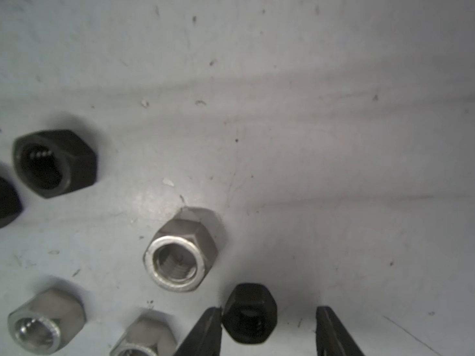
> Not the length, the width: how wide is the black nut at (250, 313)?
The width across the black nut at (250, 313) works out to 2.2 cm.
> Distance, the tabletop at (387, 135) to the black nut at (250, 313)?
The black nut at (250, 313) lies at a distance from the tabletop at (387, 135) of about 8.3 cm.
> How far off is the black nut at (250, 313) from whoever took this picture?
The image puts the black nut at (250, 313) at a depth of 9.0 cm.
